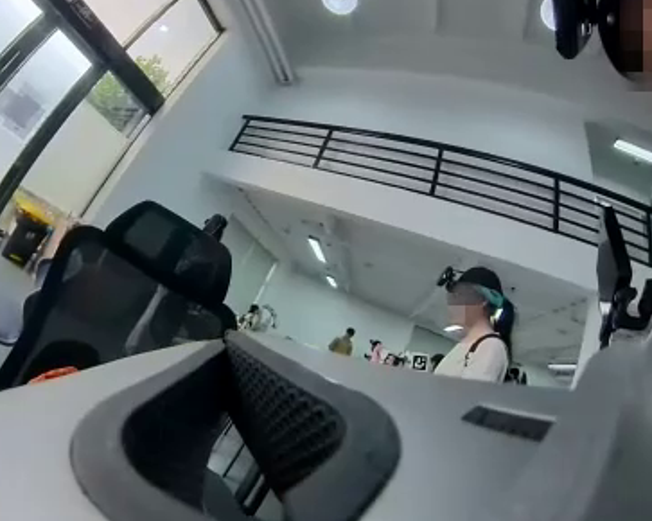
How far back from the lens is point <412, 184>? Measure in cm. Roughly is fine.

It's roughly 344 centimetres from the lens.

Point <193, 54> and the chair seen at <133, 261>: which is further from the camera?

Point <193, 54>, by depth.

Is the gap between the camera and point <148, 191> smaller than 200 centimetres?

no

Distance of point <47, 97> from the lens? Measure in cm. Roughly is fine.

Roughly 146 centimetres from the viewpoint.

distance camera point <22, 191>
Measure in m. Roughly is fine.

1.62 metres or so.

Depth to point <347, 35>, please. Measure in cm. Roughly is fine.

About 419 centimetres.

